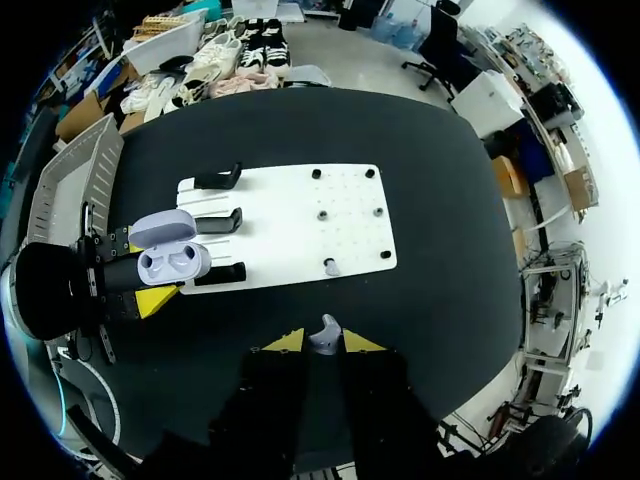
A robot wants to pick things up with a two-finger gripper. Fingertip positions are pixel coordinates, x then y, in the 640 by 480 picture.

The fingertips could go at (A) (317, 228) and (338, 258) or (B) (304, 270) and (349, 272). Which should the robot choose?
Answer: B

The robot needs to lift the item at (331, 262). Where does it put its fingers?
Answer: [[313, 266], [341, 266]]

